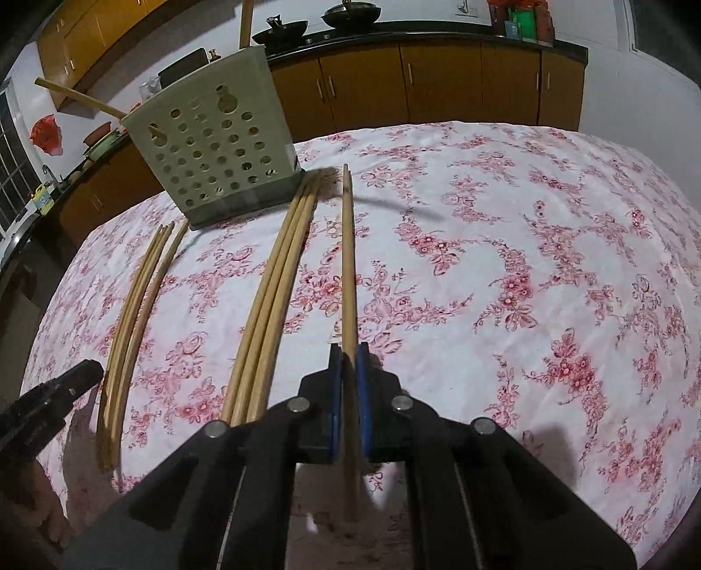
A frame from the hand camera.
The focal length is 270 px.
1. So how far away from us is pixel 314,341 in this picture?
5.5 in.
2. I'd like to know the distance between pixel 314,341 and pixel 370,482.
3.1 in.
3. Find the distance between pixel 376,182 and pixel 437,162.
2.7 in.
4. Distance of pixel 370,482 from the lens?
3.6 in.
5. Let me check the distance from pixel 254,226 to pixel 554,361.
9.3 in.
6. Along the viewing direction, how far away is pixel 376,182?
8.8 in.
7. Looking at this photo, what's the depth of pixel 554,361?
4.1 in.
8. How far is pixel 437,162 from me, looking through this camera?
9.1 in.
